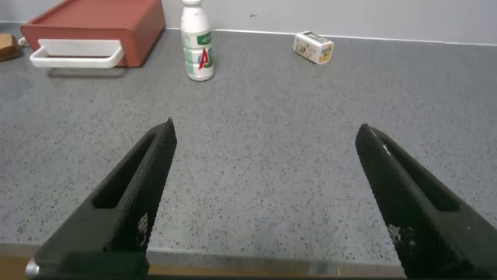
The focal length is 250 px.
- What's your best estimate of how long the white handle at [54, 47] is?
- 15.6 cm
